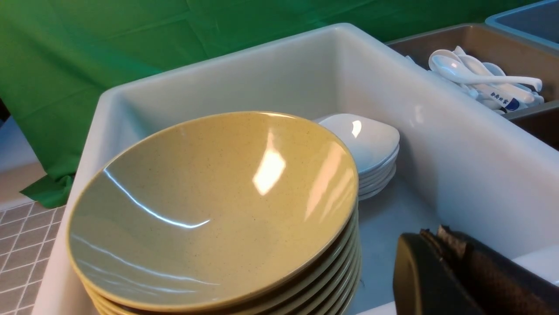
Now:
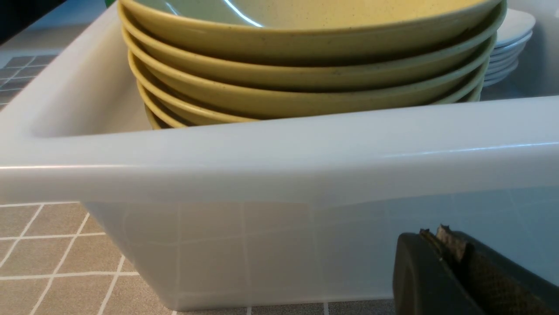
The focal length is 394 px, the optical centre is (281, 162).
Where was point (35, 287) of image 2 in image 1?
out of view
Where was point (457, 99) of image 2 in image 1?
[338, 282]
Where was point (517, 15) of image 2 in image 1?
[386, 133]
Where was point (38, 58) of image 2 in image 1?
out of view
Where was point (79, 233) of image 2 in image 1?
out of view
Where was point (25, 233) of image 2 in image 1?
out of view
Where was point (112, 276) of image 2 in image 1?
out of view
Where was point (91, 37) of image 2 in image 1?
[57, 281]
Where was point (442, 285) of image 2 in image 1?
on the gripper
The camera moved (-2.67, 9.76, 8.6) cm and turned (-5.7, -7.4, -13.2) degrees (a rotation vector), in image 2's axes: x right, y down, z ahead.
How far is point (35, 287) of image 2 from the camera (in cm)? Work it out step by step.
In image 1: out of view, so can't triangulate
Estimated depth ≈ 26.9 cm
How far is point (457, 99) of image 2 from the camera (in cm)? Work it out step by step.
In image 1: (338, 282)
Lens distortion: small
With the camera's turn undone = (338, 282) rotated by (5.7, 7.4, 13.2) degrees = (364, 258)
Shift in y = 258 - 99 = 159 px
Pixels from centre = 258 - 162 = 96 px
Depth = (focal length * move down - pixels from centre * move ahead) / shift = (394 * 9.76 - 96 * 8.6) / 159 = (3845.44 - 825.6) / 159 = 3019.84 / 159 = 19.0 cm
